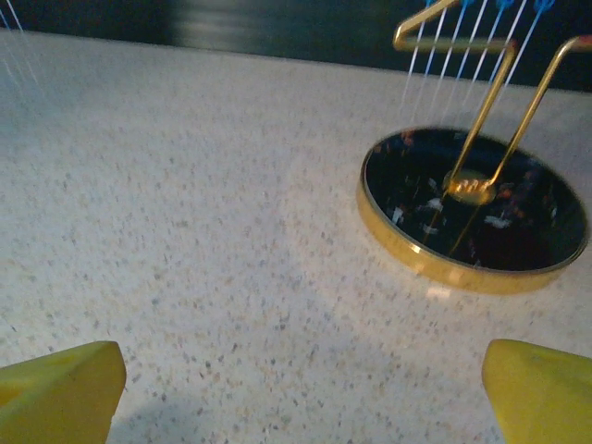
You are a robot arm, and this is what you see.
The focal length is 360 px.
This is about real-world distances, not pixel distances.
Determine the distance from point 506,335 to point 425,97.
27.4cm
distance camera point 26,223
24.4cm
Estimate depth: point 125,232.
24.1cm
